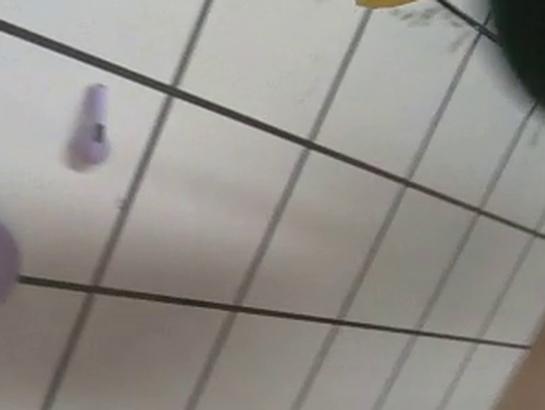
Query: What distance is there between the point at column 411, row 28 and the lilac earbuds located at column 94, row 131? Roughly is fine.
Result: That's roughly 204 millimetres.
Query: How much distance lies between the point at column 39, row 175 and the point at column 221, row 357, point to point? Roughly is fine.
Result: Estimated: 176 millimetres.
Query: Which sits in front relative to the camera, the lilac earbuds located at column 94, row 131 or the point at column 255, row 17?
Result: The lilac earbuds located at column 94, row 131, I think.
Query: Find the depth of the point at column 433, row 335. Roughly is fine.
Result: About 579 millimetres from the camera.
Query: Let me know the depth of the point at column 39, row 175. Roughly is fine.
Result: The depth is 295 millimetres.
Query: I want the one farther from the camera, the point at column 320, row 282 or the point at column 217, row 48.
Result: The point at column 320, row 282, it's more distant.
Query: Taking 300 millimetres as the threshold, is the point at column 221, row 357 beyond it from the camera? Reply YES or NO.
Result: YES.
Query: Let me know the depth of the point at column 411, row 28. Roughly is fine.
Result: I'd estimate 419 millimetres.
